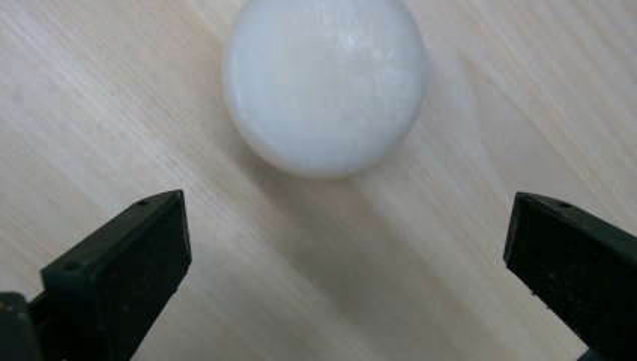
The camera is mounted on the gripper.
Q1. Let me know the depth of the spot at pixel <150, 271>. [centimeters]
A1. Somewhere near 7.2 cm.

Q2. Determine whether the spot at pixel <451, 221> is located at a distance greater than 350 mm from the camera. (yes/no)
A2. No

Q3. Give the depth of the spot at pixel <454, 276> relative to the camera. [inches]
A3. Looks like 5.8 in.

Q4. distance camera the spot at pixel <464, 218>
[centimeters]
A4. I'd say 14.4 cm.

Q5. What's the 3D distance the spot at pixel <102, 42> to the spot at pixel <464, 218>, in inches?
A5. 6.5 in or so.

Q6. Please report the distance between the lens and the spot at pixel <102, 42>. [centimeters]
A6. Estimated at 12.4 cm.

